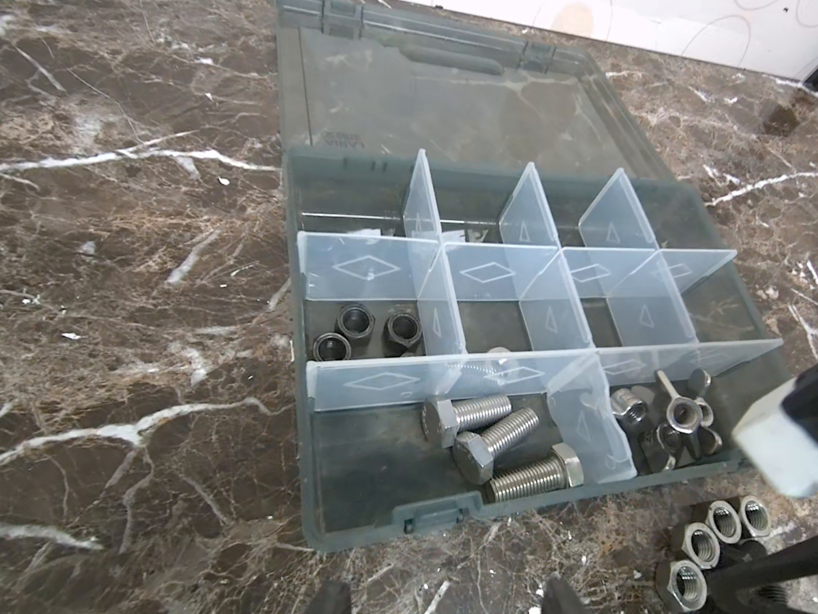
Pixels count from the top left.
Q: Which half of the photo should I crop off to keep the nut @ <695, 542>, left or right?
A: Left
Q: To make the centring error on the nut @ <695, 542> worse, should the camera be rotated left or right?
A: Left
